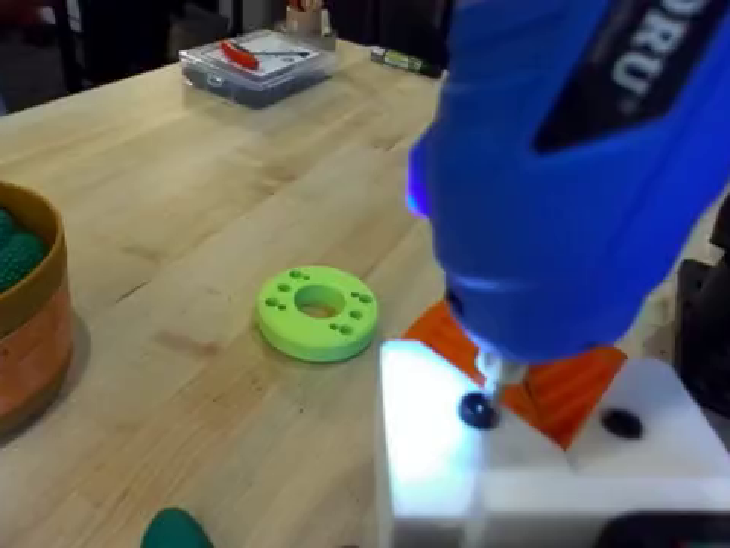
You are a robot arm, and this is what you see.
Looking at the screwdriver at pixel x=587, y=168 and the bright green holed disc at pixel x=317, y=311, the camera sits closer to the screwdriver.
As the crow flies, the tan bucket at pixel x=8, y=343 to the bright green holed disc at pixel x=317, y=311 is 0.205 metres.
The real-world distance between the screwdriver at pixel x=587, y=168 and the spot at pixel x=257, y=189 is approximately 0.498 metres.
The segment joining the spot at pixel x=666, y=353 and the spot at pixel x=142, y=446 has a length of 0.393 metres.
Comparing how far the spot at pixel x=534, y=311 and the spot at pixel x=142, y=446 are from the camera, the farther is the spot at pixel x=142, y=446.
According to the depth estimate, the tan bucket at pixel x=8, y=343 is 0.261 metres from the camera.
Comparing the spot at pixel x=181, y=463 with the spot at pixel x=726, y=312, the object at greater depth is the spot at pixel x=726, y=312.
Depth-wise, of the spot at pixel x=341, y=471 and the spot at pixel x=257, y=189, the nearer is the spot at pixel x=341, y=471.
